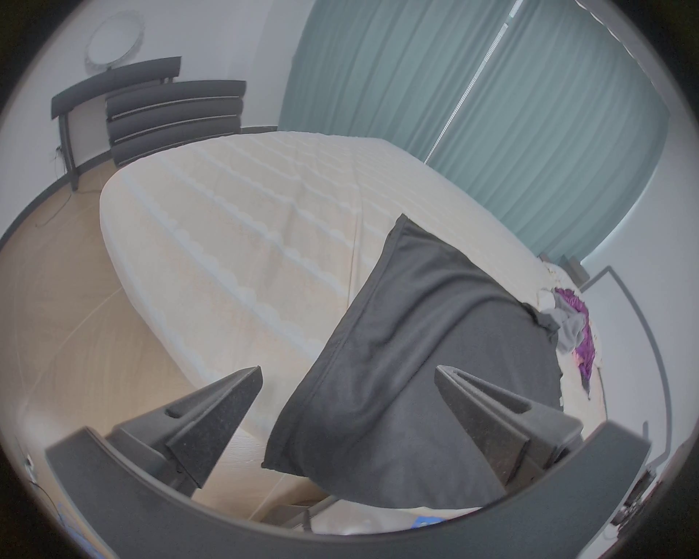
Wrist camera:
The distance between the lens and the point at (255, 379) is 9 centimeters.
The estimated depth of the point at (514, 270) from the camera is 54 centimeters.
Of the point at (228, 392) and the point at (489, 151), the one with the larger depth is the point at (489, 151).
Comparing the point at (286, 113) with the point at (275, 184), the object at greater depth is the point at (286, 113).
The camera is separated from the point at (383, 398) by 15 centimeters.
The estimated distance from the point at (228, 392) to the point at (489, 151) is 181 centimeters.
